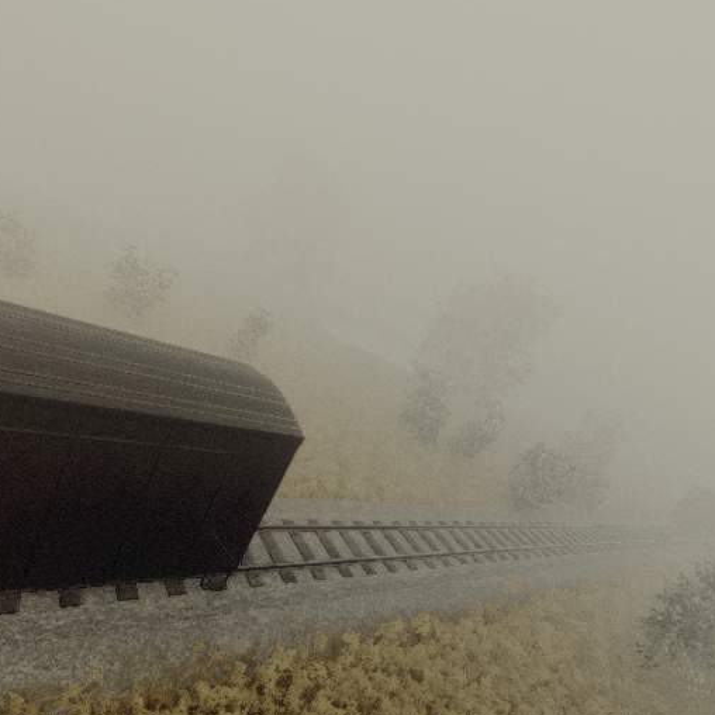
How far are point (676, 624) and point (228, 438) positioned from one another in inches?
743

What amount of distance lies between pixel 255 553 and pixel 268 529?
3.72ft

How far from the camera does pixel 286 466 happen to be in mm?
9513

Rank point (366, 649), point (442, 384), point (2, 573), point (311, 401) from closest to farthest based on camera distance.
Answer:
point (2, 573) < point (366, 649) < point (311, 401) < point (442, 384)

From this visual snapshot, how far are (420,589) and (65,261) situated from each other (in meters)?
29.3

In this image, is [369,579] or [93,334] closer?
[93,334]

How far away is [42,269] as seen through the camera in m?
26.6

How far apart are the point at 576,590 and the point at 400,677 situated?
44.7ft

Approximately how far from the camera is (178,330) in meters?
27.5

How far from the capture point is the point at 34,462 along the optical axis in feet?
22.4

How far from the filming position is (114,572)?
840 centimetres

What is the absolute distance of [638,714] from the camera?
14.2 metres

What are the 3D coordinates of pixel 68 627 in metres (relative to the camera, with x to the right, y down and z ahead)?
(-5.52, 5.17, 8.48)

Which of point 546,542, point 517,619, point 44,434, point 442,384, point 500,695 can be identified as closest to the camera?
point 44,434

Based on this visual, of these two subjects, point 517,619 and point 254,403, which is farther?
point 517,619

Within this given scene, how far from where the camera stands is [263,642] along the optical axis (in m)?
10.2

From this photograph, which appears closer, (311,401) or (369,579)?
(369,579)

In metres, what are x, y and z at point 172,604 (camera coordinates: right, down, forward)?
(-4.12, 5.53, 9.86)

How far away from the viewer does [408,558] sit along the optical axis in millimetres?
15710

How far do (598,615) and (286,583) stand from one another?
1591cm
